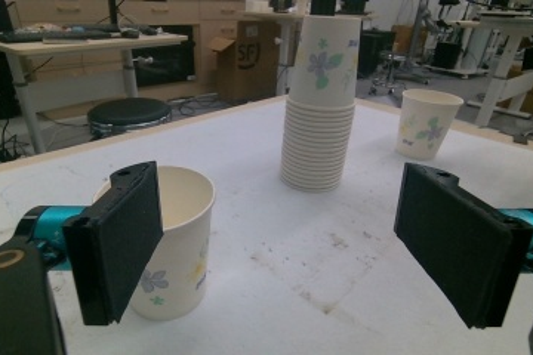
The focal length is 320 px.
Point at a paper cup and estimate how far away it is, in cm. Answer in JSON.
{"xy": [323, 85], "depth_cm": 30.2}
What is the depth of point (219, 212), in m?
0.32
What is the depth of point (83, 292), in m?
0.07
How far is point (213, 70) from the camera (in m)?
2.90
